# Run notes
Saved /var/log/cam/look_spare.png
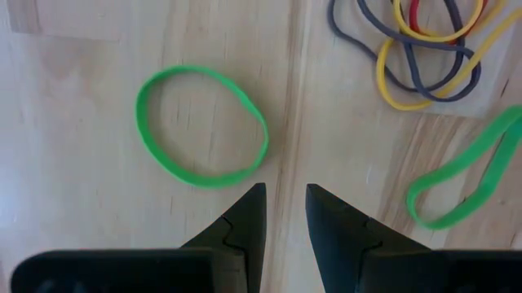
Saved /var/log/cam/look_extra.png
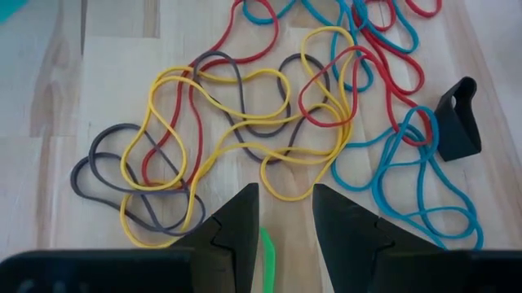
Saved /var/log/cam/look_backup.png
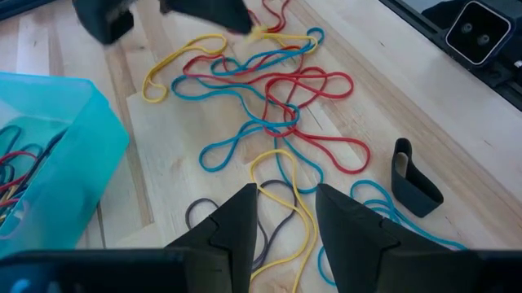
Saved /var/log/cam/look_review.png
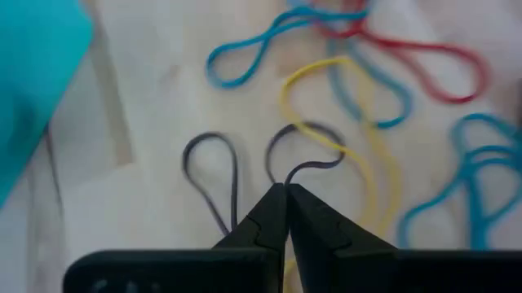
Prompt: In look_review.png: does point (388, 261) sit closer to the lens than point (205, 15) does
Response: Yes.

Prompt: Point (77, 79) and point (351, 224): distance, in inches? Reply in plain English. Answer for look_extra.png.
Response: Straight line: 6.5 inches.

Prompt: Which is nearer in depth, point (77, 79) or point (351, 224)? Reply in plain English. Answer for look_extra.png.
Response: Point (351, 224) is in front.

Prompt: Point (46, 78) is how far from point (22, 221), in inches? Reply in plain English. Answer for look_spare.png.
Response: ~2.9 inches

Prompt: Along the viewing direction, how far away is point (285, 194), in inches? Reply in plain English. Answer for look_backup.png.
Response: It's roughly 8.5 inches from the lens.

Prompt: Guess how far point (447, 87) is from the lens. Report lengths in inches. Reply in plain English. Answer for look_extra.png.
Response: Point (447, 87) sits about 7.9 inches away.

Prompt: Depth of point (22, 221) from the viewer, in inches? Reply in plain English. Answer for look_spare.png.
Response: Its depth is about 5.1 inches.

